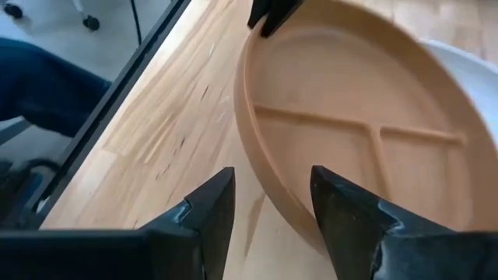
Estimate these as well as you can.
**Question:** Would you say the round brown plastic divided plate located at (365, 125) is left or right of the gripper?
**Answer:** Right

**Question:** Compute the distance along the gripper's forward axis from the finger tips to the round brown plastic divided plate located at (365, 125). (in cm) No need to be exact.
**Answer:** 6 cm

